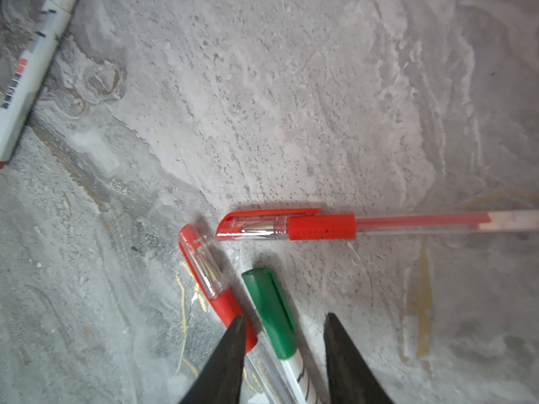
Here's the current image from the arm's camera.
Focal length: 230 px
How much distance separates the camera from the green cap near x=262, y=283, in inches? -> approx. 4.2 in
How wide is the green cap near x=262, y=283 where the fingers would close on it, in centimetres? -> approx. 1.4 cm
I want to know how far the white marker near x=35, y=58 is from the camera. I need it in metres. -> approx. 0.123 m
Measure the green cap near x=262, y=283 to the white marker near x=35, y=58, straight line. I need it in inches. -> approx. 6.6 in
